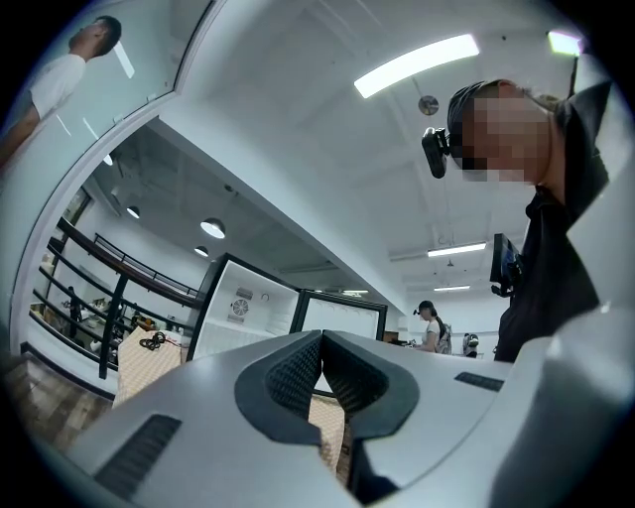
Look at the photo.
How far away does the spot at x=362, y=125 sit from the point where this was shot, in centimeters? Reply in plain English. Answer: From the lens, the spot at x=362, y=125 is about 183.9 centimeters away.
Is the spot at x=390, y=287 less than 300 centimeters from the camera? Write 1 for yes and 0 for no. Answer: 0
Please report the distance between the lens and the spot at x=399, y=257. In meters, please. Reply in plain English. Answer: The distance between the lens and the spot at x=399, y=257 is 4.238 meters.
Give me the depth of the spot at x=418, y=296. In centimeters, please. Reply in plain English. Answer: From the lens, the spot at x=418, y=296 is about 551.1 centimeters away.
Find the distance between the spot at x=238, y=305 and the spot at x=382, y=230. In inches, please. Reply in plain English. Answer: The actual distance between the spot at x=238, y=305 and the spot at x=382, y=230 is close to 145.7 inches.
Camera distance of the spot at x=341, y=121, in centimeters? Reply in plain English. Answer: The range from the camera to the spot at x=341, y=121 is 184.5 centimeters.
